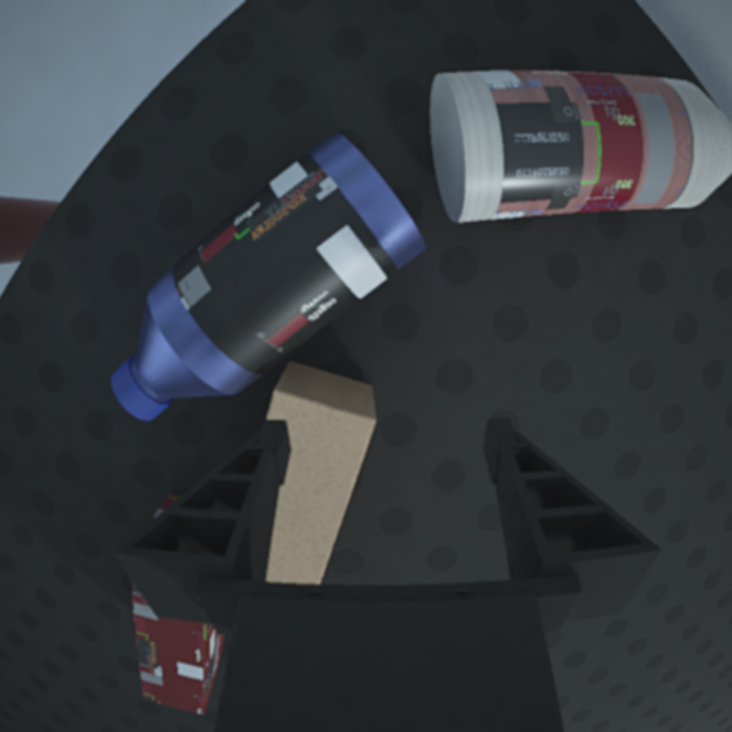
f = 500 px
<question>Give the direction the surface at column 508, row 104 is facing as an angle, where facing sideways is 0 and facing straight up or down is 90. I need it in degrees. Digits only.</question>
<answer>72</answer>
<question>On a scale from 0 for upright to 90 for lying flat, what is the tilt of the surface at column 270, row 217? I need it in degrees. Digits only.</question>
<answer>59</answer>
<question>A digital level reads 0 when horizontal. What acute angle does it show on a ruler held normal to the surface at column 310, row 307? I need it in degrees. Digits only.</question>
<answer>49</answer>
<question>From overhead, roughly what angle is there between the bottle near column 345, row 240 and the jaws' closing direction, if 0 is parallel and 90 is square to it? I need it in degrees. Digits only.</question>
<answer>37</answer>
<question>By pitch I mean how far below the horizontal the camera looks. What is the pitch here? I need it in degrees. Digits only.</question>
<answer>76</answer>
